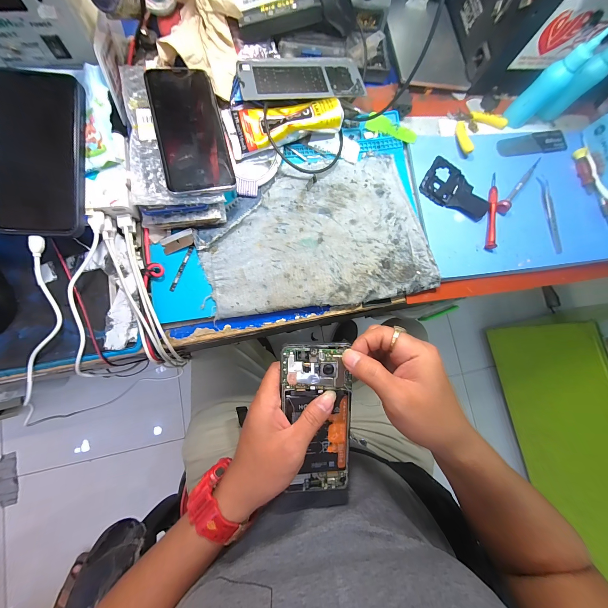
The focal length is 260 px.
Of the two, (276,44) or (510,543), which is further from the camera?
(276,44)

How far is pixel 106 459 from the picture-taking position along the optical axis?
110.5 centimetres

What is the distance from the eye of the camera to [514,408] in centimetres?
114.2

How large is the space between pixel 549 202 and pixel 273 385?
1.527ft

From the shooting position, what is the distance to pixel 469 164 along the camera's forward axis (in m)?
0.37

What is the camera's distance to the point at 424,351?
23.0cm

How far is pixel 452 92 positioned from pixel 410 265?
286mm

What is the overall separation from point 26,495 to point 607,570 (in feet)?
6.93

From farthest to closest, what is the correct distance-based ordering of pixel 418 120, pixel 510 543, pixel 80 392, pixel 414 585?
pixel 80 392 > pixel 418 120 > pixel 510 543 > pixel 414 585

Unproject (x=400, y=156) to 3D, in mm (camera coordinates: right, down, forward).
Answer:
(134, -205, 358)

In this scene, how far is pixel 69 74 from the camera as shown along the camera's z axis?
0.26m

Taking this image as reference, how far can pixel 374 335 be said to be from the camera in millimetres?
248

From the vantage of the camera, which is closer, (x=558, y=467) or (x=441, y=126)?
(x=441, y=126)

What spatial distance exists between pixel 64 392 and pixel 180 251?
1073 millimetres

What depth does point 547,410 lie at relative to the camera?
1.01 m

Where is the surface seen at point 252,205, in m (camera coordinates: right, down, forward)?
(-0.065, -0.123, 0.321)

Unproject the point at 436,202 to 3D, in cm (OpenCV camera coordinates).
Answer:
(18.1, -13.9, 35.2)

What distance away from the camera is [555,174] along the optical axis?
1.229 feet

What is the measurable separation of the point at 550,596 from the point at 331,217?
464 mm

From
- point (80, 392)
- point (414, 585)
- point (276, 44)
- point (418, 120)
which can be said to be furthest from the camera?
point (80, 392)

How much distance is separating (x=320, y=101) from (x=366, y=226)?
0.16 metres

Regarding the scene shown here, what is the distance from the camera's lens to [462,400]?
3.996 ft

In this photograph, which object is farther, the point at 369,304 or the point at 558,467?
the point at 558,467
